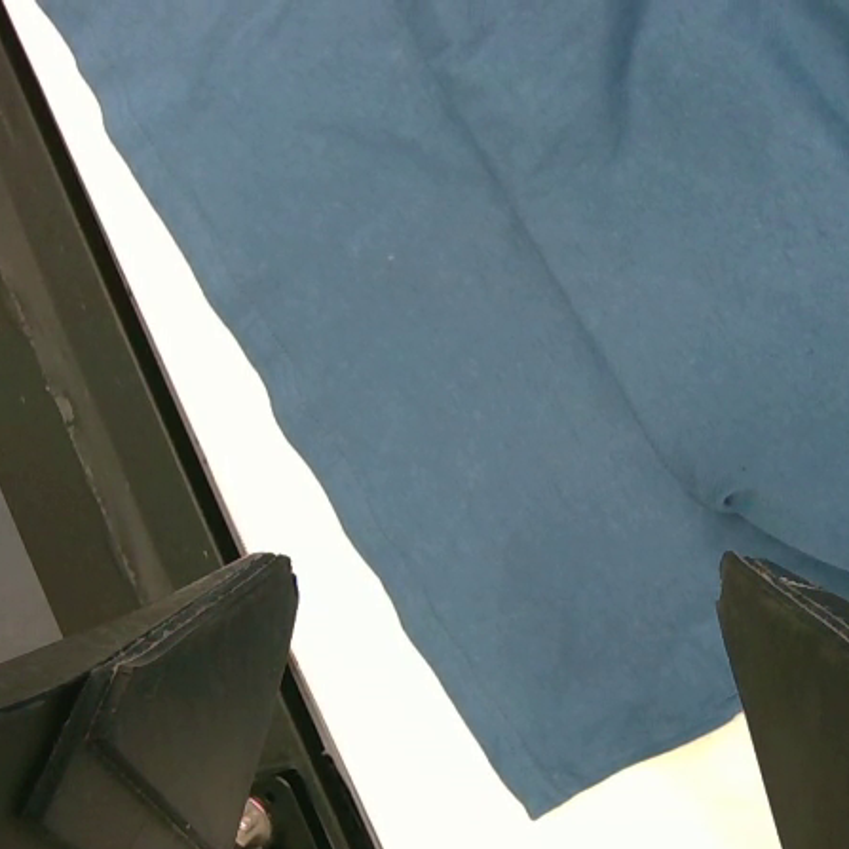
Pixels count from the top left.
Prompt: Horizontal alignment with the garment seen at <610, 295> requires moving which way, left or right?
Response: right

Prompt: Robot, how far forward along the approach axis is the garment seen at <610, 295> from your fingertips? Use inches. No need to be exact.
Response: 5 inches

